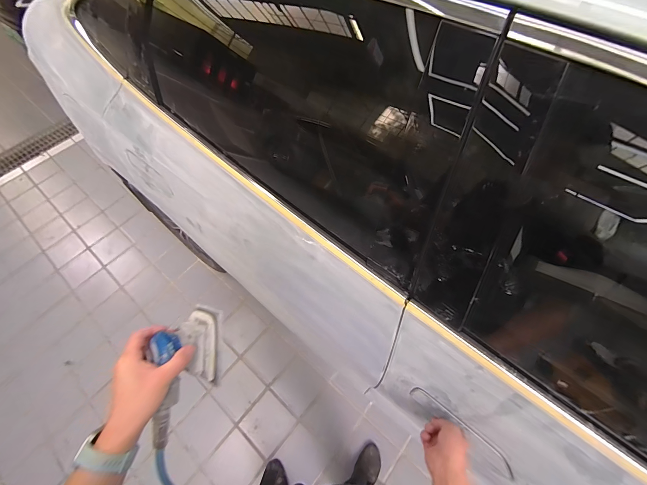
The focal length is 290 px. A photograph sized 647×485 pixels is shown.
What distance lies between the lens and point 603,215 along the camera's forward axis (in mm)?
946

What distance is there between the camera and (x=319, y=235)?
1.963 ft

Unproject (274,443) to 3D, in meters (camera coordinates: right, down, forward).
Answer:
(-0.219, 0.901, 1.289)

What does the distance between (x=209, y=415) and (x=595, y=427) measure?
143.5 centimetres

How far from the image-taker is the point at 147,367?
40.1 cm

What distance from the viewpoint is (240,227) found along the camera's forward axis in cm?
72.1

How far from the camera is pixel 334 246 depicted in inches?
22.98

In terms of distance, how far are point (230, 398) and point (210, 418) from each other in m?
0.11

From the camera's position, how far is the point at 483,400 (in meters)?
0.51

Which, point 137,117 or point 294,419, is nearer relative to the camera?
point 137,117

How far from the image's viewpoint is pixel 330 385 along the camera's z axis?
4.486 feet

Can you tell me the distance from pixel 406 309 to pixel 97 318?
1.75 m

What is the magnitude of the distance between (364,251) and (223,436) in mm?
1282

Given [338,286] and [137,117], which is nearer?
[338,286]

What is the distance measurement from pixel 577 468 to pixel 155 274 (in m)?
1.88

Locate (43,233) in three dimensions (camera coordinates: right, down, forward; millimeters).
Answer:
(-1788, -61, 1835)

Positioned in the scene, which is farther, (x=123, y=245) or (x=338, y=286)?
(x=123, y=245)

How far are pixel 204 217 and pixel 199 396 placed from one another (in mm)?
1037

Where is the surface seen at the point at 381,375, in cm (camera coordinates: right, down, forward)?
(12.9, 29.9, 64.3)

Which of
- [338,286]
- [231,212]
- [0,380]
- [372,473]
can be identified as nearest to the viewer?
[338,286]

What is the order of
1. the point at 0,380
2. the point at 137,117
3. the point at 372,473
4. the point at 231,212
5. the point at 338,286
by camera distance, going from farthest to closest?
the point at 0,380, the point at 372,473, the point at 137,117, the point at 231,212, the point at 338,286

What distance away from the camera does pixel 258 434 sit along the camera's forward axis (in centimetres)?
131.1

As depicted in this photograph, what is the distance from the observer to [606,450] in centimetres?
41.7
